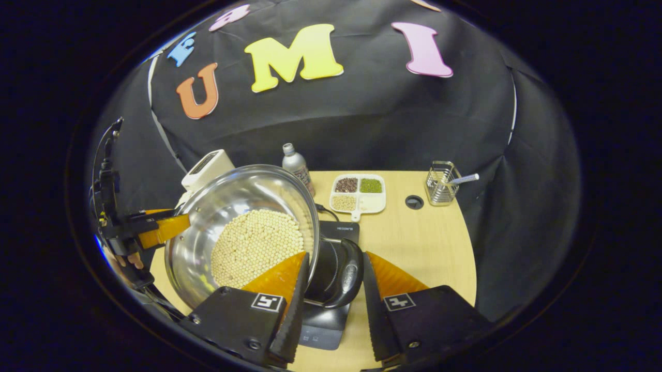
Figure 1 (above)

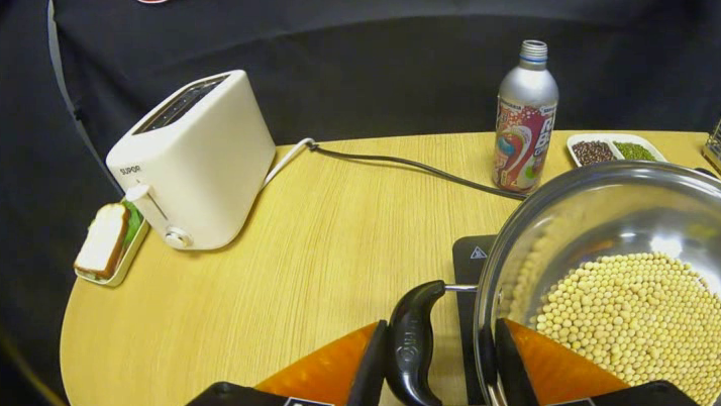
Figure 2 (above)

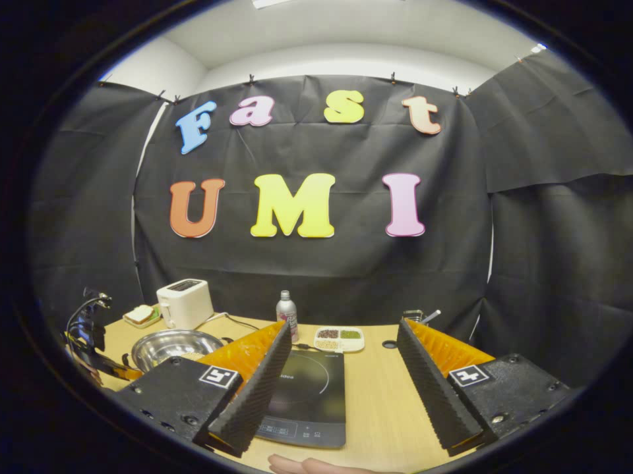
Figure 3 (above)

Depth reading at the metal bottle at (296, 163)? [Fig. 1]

Roughly 42.1 centimeters.

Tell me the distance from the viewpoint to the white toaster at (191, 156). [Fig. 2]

About 28.6 centimeters.

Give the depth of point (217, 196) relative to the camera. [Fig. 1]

Looks like 25.6 centimeters.

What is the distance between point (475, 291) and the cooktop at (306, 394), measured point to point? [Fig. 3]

I'd say 85.2 centimeters.

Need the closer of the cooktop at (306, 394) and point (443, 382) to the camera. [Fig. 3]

point (443, 382)

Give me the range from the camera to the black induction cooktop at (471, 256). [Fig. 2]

I'd estimate 26.6 centimeters.

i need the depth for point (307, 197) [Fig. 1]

19.3 centimeters, roughly.

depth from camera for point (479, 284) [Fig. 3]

The depth is 72.7 centimeters.

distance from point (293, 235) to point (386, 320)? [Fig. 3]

Roughly 57.1 centimeters.

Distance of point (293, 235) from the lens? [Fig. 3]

The camera is 87.2 centimeters from point (293, 235).

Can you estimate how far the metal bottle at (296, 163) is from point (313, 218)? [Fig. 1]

About 28.4 centimeters, straight-line.

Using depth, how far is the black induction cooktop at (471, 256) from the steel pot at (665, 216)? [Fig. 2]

The distance is about 17.1 centimeters.

